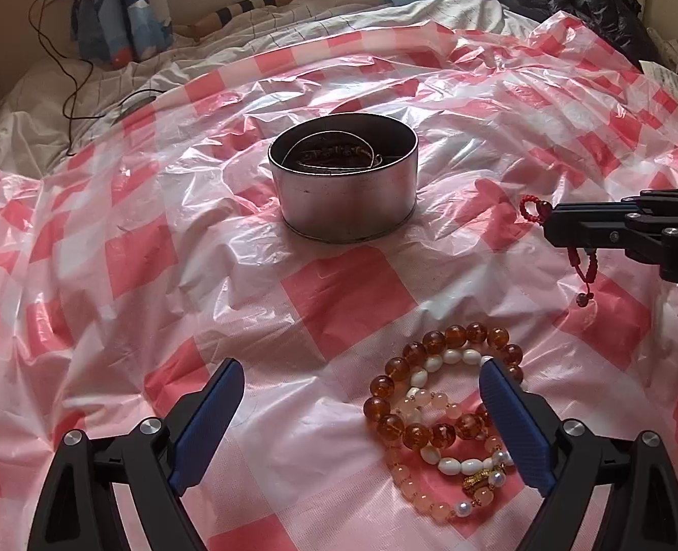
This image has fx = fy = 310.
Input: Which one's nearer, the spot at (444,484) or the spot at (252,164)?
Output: spot at (444,484)
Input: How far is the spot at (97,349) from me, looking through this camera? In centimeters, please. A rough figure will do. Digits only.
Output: 15
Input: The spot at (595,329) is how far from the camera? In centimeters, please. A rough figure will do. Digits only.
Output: 13
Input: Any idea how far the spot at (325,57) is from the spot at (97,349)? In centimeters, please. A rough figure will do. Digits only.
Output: 47
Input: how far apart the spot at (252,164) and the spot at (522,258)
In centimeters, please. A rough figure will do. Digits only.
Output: 23
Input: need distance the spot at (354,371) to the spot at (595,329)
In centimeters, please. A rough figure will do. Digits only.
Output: 13
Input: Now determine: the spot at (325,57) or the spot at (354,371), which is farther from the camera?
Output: spot at (325,57)
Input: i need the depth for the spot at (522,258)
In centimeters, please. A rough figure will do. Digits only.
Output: 17
